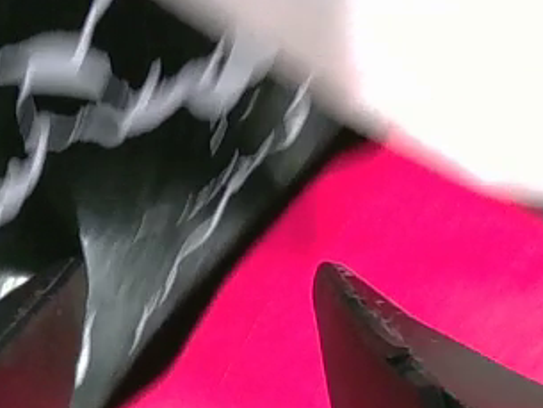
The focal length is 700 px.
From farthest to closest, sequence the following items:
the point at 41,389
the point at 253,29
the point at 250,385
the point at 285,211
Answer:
the point at 250,385 → the point at 285,211 → the point at 253,29 → the point at 41,389

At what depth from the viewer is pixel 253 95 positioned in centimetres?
14.2

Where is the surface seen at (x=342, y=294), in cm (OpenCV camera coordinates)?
(1.2, 1.6, 12.5)

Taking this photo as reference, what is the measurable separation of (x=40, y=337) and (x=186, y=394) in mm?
71

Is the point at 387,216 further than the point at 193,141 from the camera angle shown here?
Yes

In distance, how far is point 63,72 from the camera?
5.04 inches

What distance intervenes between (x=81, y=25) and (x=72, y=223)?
0.136 feet

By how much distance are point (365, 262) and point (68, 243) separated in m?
0.071

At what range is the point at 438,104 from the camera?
136 millimetres

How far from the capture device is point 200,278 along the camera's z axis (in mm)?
159

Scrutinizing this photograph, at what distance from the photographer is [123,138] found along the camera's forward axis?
0.138 metres

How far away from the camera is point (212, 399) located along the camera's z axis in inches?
6.97

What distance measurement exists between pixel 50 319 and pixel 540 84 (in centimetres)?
9.8

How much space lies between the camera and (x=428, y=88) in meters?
0.134

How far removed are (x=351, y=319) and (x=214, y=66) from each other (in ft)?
0.184

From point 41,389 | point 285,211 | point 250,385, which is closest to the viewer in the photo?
point 41,389

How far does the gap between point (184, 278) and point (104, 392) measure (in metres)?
0.036

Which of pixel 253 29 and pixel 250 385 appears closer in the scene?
pixel 253 29

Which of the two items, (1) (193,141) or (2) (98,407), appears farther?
(2) (98,407)

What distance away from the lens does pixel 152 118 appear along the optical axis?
0.138 meters

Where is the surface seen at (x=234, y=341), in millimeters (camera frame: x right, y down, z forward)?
(-9, 34, 170)

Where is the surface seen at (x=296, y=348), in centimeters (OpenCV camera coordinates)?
(0.6, 3.6, 17.7)

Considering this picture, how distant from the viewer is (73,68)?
12.8cm
